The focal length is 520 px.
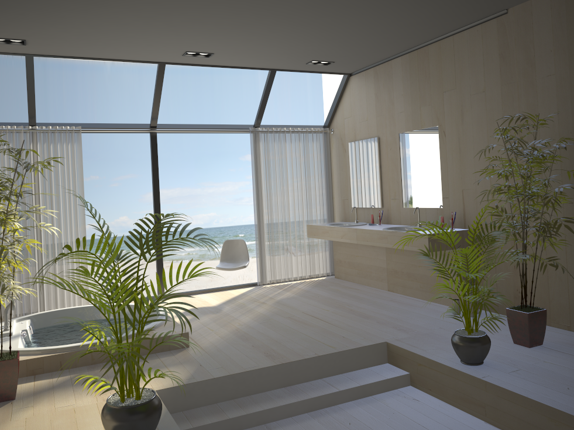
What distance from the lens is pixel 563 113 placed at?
4.11m

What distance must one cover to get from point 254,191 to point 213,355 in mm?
3068

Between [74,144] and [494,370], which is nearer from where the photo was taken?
[494,370]

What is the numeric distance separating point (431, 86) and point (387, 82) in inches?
30.3

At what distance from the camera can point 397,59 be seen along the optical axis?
591 cm

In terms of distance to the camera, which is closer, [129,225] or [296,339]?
[296,339]

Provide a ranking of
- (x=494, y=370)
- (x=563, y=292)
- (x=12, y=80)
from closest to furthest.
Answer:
(x=494, y=370), (x=563, y=292), (x=12, y=80)

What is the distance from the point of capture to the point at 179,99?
1653cm

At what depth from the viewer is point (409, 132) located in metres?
5.82

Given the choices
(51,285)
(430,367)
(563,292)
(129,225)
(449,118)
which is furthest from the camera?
(129,225)

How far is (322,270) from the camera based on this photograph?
7259mm

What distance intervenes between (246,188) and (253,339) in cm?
1286

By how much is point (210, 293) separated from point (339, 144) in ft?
8.72

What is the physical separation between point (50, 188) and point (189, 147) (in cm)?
1110

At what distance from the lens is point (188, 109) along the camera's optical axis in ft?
54.5

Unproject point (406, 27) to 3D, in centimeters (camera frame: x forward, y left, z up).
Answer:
(488, -115, 180)

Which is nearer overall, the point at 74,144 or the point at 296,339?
the point at 296,339

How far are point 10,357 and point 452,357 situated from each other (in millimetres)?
2979

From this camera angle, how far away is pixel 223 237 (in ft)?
55.9

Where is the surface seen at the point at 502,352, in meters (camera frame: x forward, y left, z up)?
(3.81, -1.55, -0.99)

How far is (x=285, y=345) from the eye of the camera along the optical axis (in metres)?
4.25

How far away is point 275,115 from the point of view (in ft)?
56.4

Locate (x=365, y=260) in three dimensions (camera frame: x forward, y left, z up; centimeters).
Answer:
(656, -98, -57)
